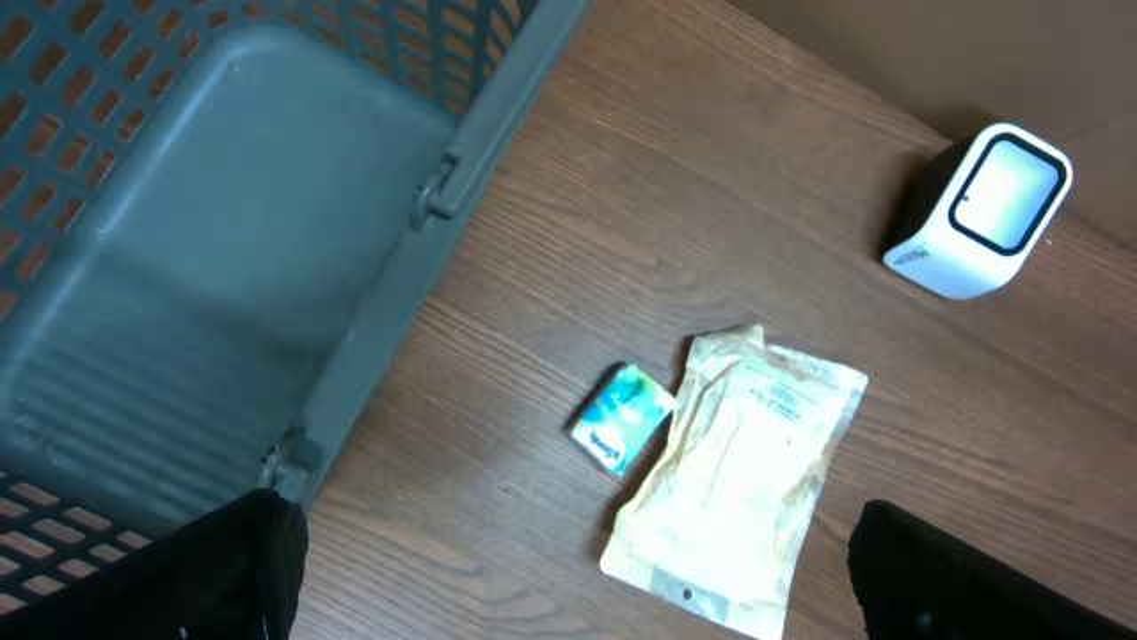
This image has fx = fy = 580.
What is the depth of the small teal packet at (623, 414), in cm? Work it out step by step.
True size: about 7.3 cm
Edges: (593, 455), (651, 379)
Size in pixels = sqrt((651 - 593)^2 + (455 - 379)^2) = 96 px
Distance = focal length * true size / size in pixels = 580 * 7.3 / 96 = 44.1 cm
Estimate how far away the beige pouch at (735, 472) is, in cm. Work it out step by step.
True size: about 12.5 cm
Edges: (667, 444), (813, 506)
Size in pixels = sqrt((813 - 667)^2 + (506 - 444)^2) = 159 px
Distance = focal length * true size / size in pixels = 580 * 12.5 / 159 = 45.6 cm
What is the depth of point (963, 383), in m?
0.517
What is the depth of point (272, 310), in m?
0.416
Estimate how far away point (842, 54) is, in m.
0.529
